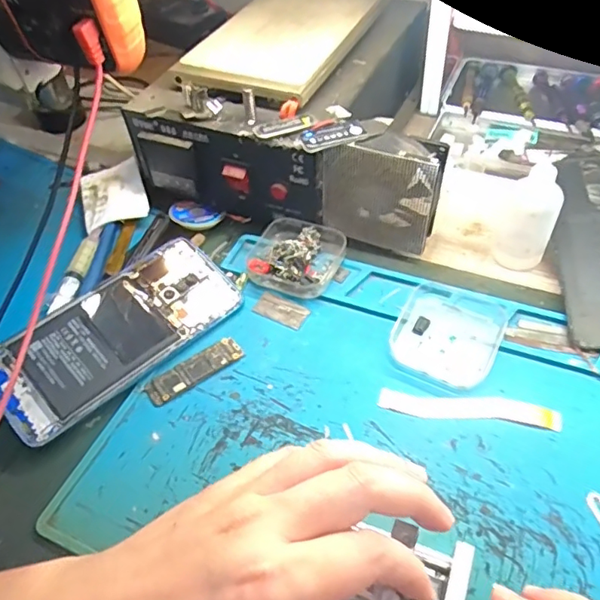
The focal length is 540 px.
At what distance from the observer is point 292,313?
14.87 inches

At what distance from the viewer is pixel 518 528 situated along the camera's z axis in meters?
0.276

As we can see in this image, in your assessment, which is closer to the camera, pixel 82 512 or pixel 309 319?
pixel 82 512

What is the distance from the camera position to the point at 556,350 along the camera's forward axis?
0.337 meters

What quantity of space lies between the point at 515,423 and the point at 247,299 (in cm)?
19.3

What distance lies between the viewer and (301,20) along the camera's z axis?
0.450m

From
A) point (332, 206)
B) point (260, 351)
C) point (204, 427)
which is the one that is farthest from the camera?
point (332, 206)

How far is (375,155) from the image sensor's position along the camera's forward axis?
14.12 inches

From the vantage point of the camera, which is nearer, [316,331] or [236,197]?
[316,331]

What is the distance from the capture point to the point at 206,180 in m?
0.422

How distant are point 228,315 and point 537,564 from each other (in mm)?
233

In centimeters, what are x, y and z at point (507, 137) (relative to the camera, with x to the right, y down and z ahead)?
(18.8, -14.7, 48.7)

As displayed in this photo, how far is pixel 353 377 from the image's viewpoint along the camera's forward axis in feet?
1.123

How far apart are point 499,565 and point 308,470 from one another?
118 millimetres

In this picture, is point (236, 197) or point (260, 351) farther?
point (236, 197)

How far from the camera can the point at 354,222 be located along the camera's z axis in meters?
0.406

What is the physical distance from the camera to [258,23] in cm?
44.7

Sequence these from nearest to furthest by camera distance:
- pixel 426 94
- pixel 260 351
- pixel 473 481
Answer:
pixel 473 481
pixel 260 351
pixel 426 94

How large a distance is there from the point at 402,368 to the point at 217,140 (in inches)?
8.23

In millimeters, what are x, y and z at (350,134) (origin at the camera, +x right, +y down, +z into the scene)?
(34, -110, 357)

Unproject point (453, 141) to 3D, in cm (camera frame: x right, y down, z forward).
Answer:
(14.2, -14.6, 49.5)

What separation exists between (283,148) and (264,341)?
13.2 centimetres

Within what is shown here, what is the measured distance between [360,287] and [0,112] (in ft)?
1.393
